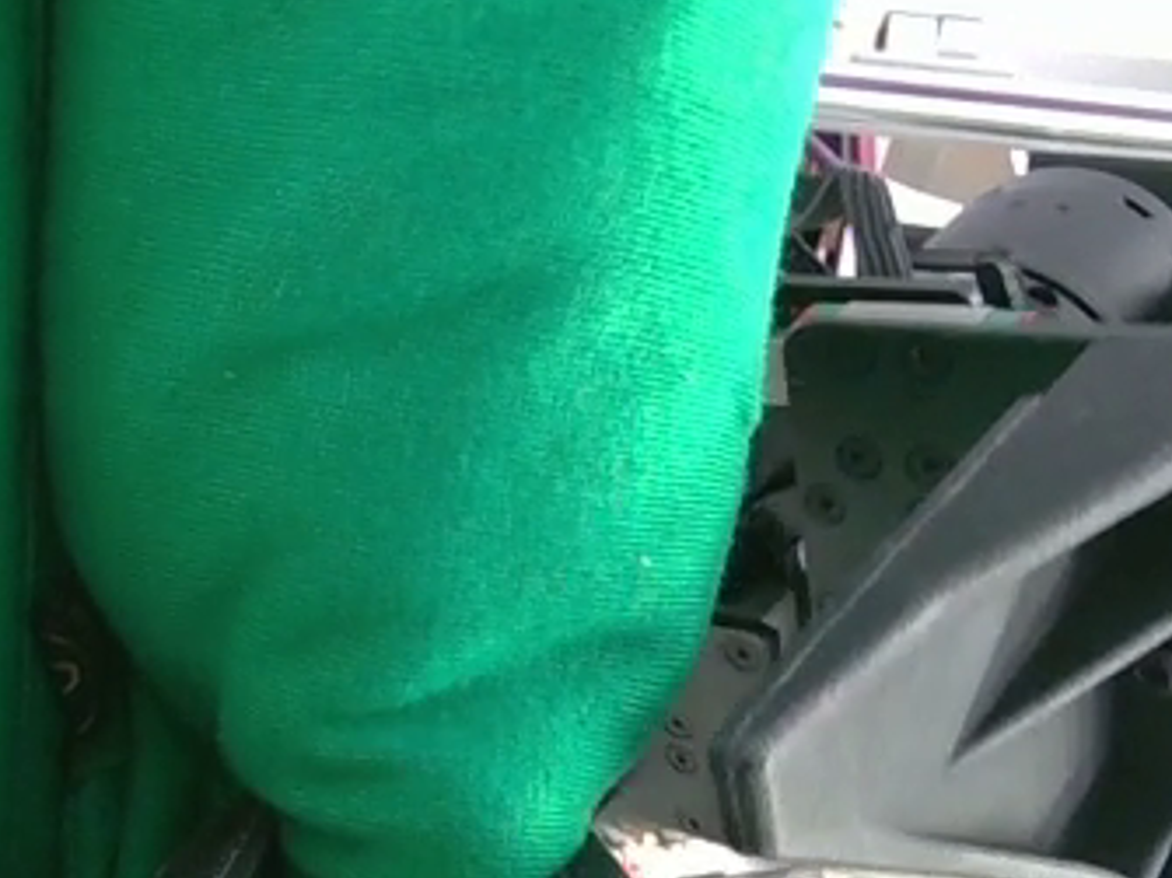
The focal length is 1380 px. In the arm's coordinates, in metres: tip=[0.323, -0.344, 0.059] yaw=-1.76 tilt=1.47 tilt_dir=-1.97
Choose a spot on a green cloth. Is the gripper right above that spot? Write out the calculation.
Green cloth: pixel (390, 103)
Going straight down, the gripper lands at: (405, 808)
Offset right in the image ≈ 0.028 m
Offset up in the image ≈ 0.071 m
Image right, in the arm's axes = (cos(yaw), sin(yaw)) = (cos(-1.76), sin(-1.76)) = (-0.188, -0.982)
Image up, in the arm's axes = (-sin(yaw), cos(yaw)) = (0.982, -0.188)
Move = offset right × image right + offset up × image up = 0.028 × (-0.188, -0.982) + 0.071 × (0.982, -0.188) = (0.064, -0.041) m
Target = tip + move = (0.323, -0.344) + (0.064, -0.041) = (0.387, -0.385) m
Length of the move = √(0.064² + (-0.041)²) = 0.076 m
Lined up (within 0.02 m)? 0.076 ≥ 0.02, so no
